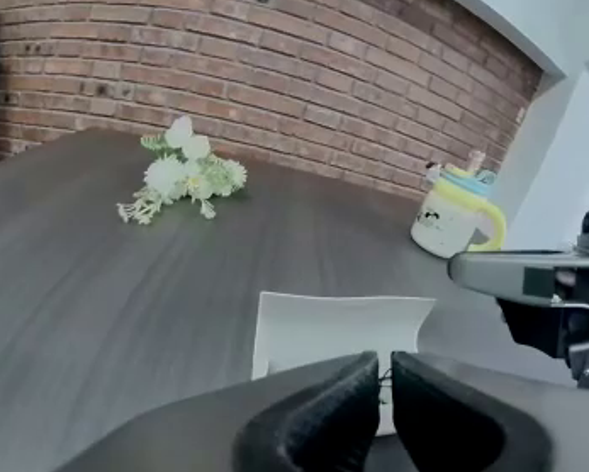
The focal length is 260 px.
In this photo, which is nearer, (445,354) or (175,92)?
(445,354)

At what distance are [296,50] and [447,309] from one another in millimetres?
778

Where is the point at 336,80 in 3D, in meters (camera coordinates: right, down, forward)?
(0.104, -0.473, 0.706)

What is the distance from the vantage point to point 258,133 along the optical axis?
2.600 feet

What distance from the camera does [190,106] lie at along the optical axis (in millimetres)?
755

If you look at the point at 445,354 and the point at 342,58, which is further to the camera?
the point at 342,58

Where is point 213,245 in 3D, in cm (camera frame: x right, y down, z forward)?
(-10.2, 1.2, 33.4)

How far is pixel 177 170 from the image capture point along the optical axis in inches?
15.53

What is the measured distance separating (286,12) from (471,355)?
905 mm

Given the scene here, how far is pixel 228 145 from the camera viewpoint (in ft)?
2.665

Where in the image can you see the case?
[318, 321]

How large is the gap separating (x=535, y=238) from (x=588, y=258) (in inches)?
40.97

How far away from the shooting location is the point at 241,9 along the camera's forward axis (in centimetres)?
61.7

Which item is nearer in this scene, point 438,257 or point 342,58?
point 438,257

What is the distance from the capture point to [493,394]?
50 millimetres

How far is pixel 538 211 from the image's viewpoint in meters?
0.684

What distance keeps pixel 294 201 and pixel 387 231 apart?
0.194m

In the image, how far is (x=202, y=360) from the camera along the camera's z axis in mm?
199
